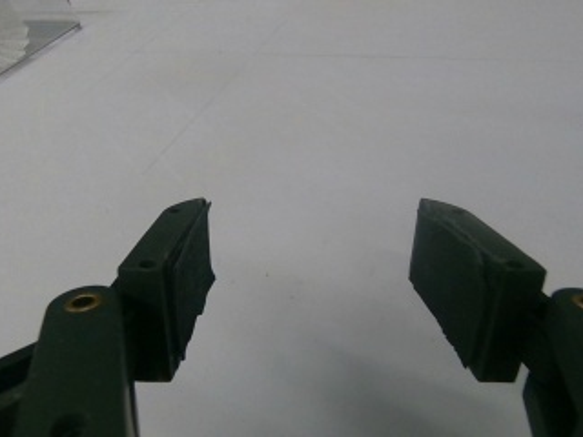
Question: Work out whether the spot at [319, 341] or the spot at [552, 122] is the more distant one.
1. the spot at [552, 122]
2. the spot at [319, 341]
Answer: 1

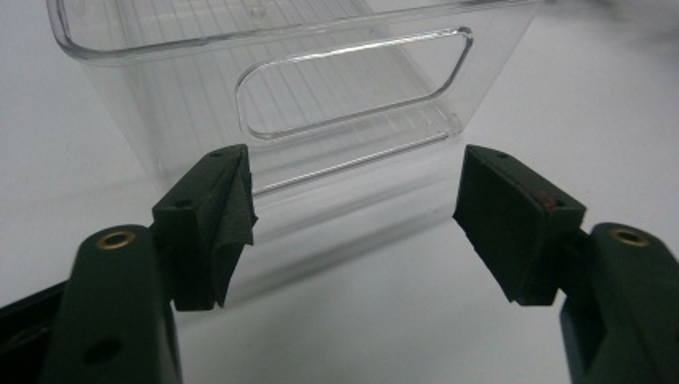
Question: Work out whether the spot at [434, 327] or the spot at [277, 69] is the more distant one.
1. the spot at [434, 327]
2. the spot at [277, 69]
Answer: 2

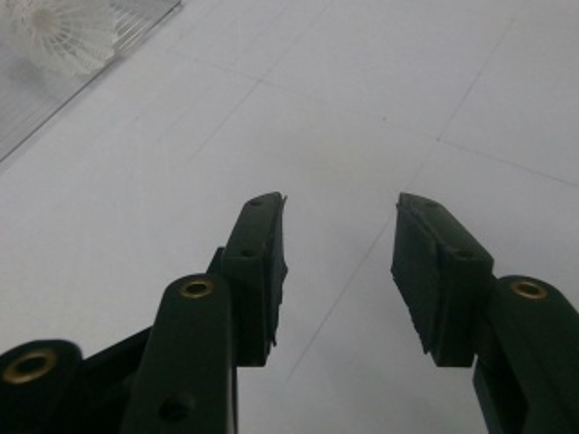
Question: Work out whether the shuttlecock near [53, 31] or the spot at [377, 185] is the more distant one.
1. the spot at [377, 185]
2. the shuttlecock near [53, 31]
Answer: 2

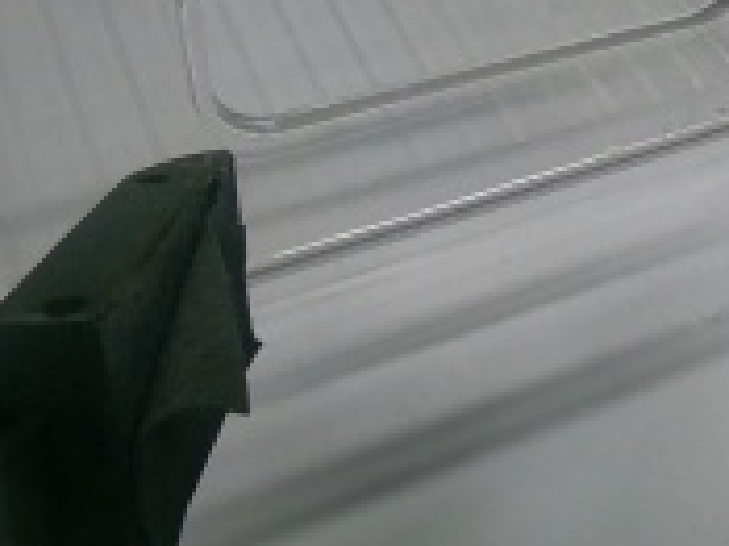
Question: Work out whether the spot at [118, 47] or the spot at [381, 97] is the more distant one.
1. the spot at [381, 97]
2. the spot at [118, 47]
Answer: 1

